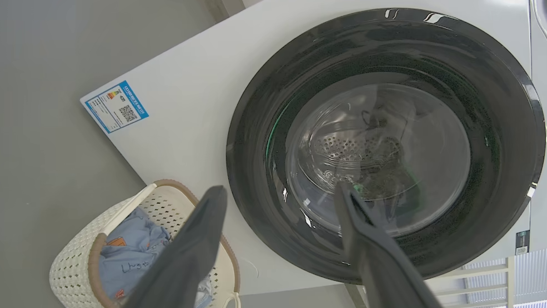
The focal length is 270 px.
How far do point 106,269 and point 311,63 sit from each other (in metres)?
0.415

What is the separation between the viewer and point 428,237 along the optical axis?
1.539 feet

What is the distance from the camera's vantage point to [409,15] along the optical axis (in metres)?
0.301

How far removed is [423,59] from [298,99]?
0.561 ft

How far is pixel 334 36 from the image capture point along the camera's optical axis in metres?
0.329

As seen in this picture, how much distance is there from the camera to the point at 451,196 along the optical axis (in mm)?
444

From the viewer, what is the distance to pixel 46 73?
470mm

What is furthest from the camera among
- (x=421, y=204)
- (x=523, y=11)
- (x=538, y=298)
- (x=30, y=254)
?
(x=538, y=298)

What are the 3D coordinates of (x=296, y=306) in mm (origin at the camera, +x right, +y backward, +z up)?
(88, -1069, -585)

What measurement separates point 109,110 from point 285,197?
0.339 meters

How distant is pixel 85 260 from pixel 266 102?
303mm

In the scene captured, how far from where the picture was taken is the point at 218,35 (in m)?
0.376

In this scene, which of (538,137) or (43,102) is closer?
(538,137)

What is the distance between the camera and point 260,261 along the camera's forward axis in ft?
2.061

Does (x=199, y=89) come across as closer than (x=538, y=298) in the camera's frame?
Yes

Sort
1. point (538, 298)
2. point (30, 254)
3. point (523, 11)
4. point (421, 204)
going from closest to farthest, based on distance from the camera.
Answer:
point (523, 11) < point (30, 254) < point (421, 204) < point (538, 298)

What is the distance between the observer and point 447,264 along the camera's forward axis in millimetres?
460

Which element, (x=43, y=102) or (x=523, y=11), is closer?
(x=523, y=11)

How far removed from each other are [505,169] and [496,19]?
211 mm

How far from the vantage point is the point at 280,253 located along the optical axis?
1.739ft

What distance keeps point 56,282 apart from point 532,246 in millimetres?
775

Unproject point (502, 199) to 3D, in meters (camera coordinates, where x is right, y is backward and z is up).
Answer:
(0.350, -0.397, -0.071)

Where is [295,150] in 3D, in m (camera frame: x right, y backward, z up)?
(0.038, -0.469, 0.005)
